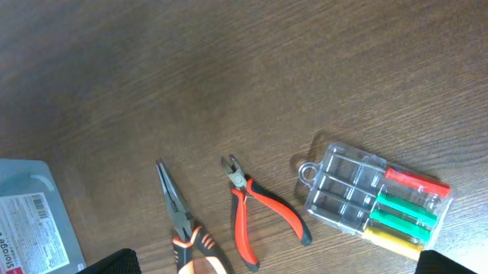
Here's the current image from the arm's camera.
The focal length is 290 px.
1. A box must be placed so both the pliers at (195,237) and the white label at (28,245) are to its left in the image. Which one should it sit just beside, the pliers at (195,237) or the white label at (28,245)?
1: the white label
2: the pliers
2
2. To avoid crossing, the arm entering from the image's right edge should take which object, the white label at (28,245) or the pliers at (195,237)?
1: the pliers
2: the white label
1
